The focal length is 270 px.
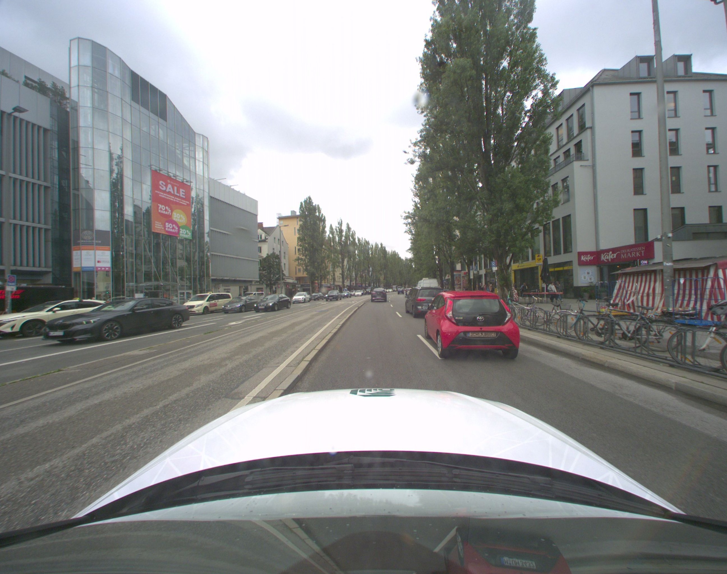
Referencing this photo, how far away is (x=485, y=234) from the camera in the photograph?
66.0 ft

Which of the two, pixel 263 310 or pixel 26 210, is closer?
pixel 263 310

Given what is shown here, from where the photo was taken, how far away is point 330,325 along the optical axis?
34.9ft

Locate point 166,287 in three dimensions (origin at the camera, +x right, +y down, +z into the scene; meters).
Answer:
(-23.08, 0.25, 31.09)

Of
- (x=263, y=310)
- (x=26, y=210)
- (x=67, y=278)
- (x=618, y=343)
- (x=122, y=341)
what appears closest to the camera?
(x=618, y=343)

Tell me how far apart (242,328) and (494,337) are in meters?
9.07

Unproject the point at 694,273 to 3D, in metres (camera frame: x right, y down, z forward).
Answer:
(11.08, -0.41, 9.25)

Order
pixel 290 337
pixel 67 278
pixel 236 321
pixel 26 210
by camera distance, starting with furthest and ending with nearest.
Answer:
1. pixel 67 278
2. pixel 26 210
3. pixel 236 321
4. pixel 290 337

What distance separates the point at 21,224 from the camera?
23.9m

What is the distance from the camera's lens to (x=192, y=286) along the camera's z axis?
112ft

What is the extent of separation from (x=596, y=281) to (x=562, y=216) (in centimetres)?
674

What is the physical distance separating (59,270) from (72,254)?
11.0ft

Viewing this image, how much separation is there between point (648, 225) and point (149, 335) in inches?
1440

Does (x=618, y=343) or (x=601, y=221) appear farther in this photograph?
(x=601, y=221)

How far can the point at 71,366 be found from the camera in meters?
5.72

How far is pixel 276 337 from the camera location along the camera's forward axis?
8103 mm

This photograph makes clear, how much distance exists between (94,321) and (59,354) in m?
2.42

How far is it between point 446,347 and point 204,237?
39091 millimetres

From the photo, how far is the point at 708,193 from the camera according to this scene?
78.4 ft

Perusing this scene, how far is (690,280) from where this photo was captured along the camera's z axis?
9404 millimetres

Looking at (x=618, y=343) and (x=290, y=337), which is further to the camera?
(x=290, y=337)

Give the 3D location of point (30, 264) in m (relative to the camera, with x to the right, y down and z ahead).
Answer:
(-30.83, -1.89, 24.80)

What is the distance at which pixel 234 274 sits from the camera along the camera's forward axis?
4890 cm
